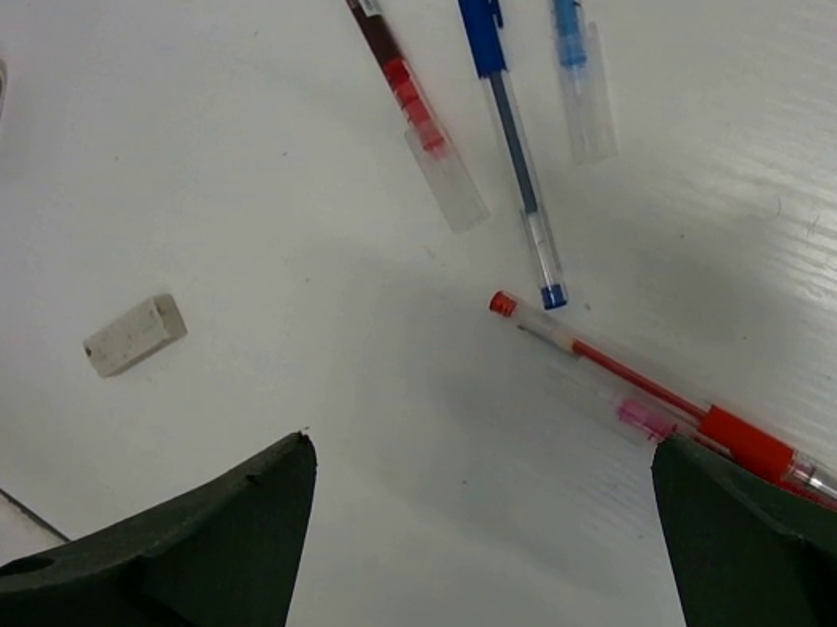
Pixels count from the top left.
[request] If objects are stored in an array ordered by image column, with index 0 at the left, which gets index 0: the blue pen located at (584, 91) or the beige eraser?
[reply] the beige eraser
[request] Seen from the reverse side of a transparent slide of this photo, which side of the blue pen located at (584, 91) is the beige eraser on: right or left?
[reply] right
